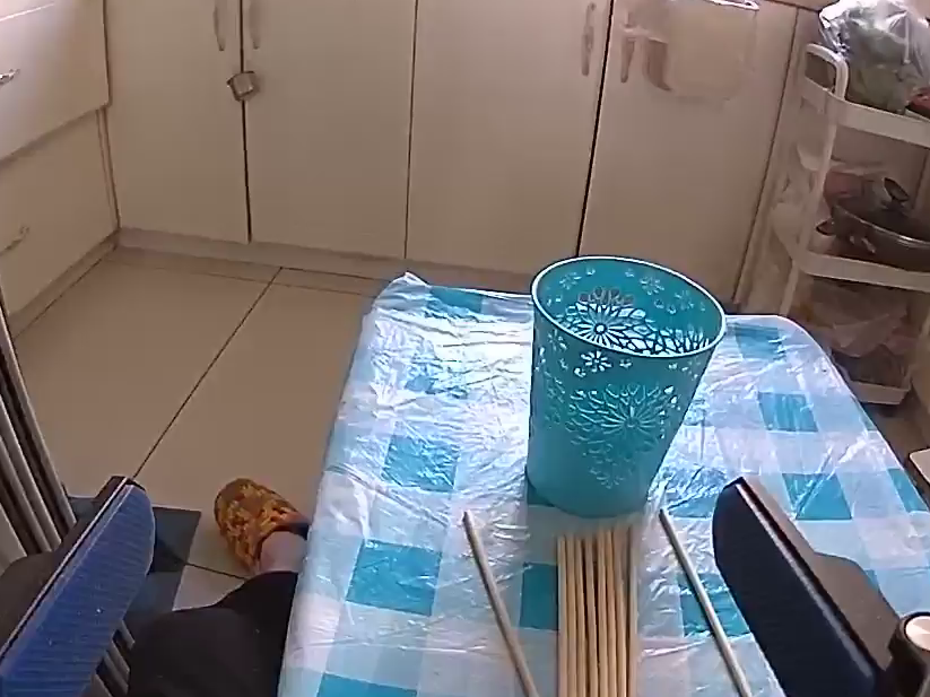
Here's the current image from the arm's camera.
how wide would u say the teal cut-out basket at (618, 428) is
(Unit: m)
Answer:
approximately 0.109 m
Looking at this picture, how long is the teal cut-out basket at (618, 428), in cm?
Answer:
approximately 18.9 cm
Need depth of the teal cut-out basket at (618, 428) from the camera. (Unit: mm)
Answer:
approximately 433 mm
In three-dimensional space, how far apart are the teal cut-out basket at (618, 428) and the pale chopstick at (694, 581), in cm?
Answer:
approximately 12.7 cm
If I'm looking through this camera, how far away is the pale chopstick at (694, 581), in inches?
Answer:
approximately 16.8 in
